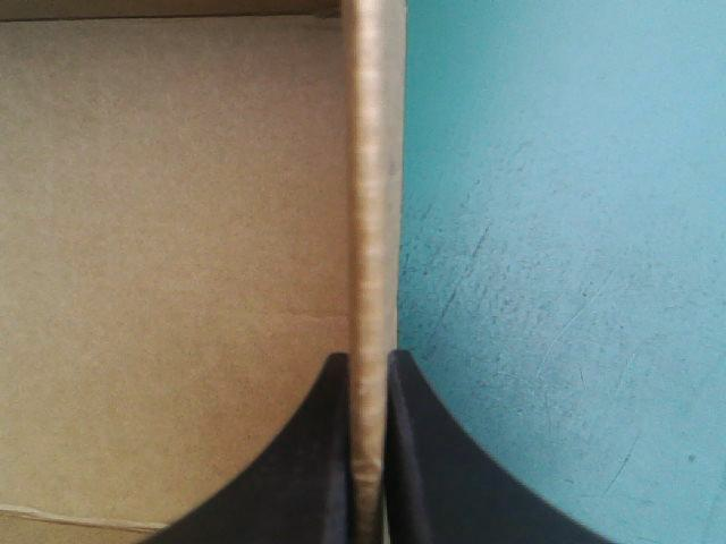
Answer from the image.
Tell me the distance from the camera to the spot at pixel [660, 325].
Approx. 37.6 cm
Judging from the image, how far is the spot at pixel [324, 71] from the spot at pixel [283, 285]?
Approx. 7.1 cm
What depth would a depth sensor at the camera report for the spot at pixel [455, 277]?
Approx. 41.3 cm
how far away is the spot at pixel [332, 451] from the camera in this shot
Approx. 8.1 cm
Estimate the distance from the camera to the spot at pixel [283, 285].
Approx. 18.9 cm
